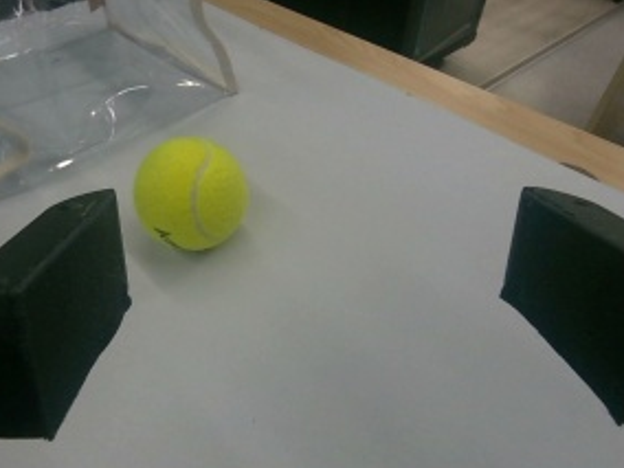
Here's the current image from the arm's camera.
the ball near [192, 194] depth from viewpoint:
25.4 centimeters.
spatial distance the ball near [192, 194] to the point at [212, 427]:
11.7 centimeters.
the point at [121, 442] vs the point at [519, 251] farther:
The point at [121, 442].
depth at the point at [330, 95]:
43.2 centimeters.
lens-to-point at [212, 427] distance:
21.7 centimeters.
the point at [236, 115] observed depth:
40.2 centimeters.
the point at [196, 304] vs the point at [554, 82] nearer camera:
The point at [196, 304].
